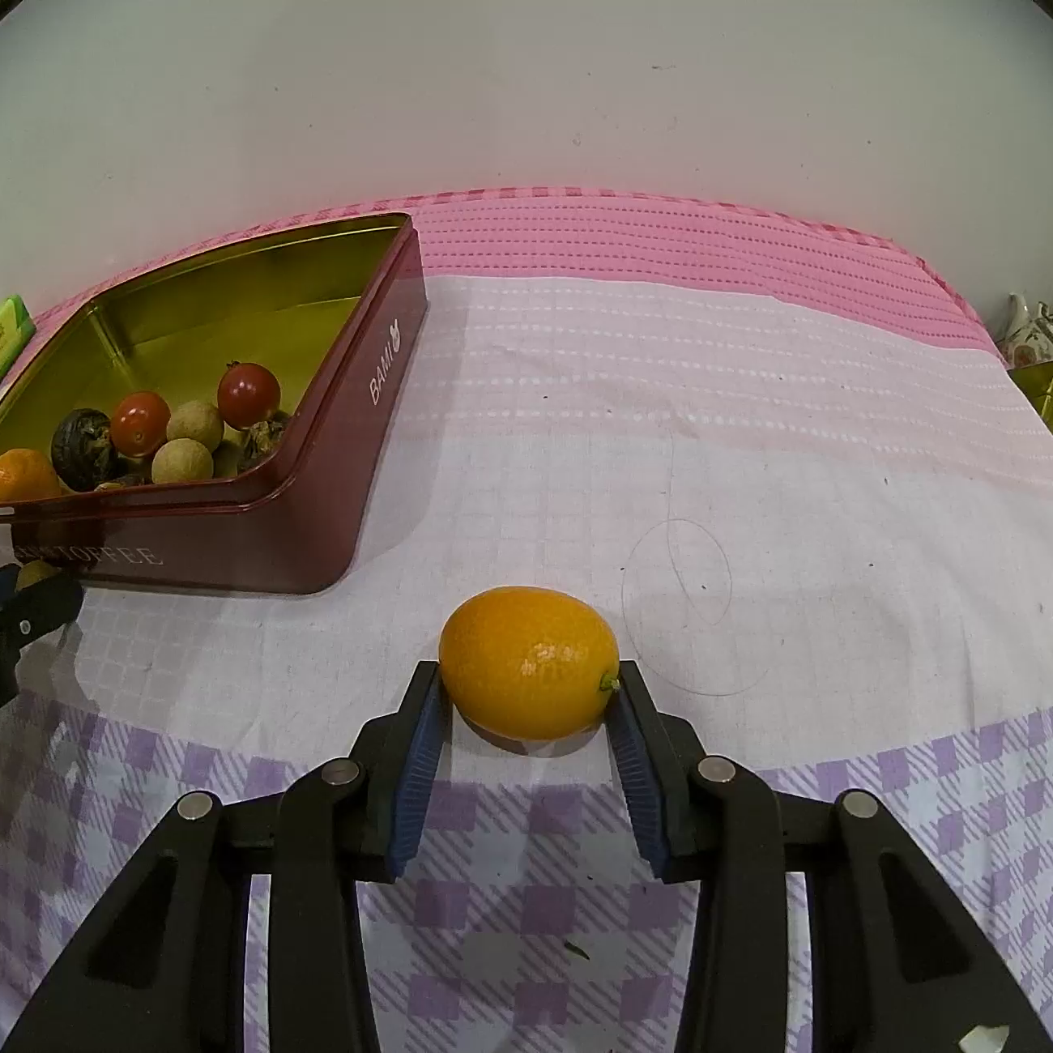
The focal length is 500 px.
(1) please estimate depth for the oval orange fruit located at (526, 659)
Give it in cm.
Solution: Around 9.9 centimeters.
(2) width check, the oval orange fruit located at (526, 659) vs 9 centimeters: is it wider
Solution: No.
